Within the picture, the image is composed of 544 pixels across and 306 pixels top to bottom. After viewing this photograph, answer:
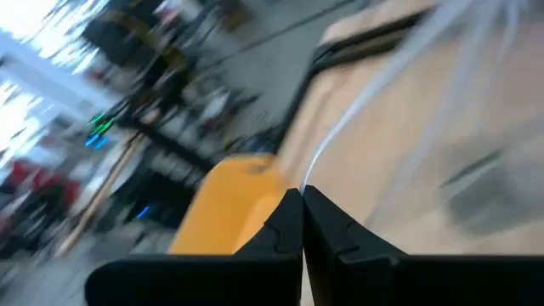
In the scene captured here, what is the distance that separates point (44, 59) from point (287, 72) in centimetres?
293.5

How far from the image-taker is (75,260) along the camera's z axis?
10.643ft

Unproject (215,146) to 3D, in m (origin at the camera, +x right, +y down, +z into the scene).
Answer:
(-0.618, -0.096, 2.900)

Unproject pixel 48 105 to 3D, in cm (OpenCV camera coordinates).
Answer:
(-271.2, -60.1, 327.7)

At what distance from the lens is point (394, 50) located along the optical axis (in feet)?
1.752

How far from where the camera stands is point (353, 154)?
47.1cm

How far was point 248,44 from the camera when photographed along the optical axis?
399.7cm

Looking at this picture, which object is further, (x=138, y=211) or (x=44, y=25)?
(x=44, y=25)

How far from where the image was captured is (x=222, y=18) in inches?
174.44

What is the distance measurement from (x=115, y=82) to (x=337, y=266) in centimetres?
412.4

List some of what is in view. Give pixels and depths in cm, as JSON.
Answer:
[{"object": "bin", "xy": [226, 204], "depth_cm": 52.4}]

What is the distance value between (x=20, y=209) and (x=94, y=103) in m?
1.479

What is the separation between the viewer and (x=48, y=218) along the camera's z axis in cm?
317.6

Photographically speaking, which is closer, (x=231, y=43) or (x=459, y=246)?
(x=459, y=246)

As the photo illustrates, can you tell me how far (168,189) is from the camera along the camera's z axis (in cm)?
245.2

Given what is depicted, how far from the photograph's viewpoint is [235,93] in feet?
10.536

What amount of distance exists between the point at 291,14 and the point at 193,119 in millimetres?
1916

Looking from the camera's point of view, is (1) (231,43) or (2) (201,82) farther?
(1) (231,43)
